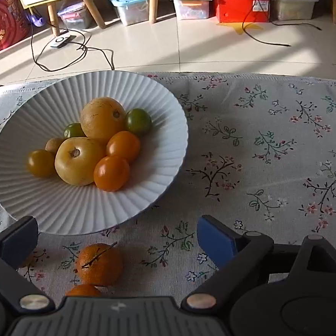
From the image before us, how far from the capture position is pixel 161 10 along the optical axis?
108.3cm

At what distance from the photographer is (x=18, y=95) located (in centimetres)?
36.9

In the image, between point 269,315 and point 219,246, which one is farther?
point 219,246

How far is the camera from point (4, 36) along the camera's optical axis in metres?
1.083

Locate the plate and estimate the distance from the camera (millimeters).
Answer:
(82, 211), 236 millimeters

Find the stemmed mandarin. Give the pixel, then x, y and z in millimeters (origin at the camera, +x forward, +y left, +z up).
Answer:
(99, 264), at (205, 51, -75)

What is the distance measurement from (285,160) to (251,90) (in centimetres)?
11.2

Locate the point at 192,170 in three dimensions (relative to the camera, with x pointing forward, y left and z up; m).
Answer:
(0.275, -0.024, -0.003)

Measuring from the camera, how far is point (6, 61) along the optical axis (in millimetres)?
1046

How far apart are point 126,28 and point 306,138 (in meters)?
1.013

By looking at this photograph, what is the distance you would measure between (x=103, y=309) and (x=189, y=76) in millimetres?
342

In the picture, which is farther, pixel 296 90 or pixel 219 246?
pixel 296 90

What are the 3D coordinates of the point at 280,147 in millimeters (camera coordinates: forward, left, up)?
(288, -122, 21)

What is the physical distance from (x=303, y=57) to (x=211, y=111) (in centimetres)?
79.1

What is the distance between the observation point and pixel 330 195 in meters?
0.251

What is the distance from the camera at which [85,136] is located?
0.285m

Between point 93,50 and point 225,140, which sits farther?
point 93,50

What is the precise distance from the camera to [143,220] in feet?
0.810

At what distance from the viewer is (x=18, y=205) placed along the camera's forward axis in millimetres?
230
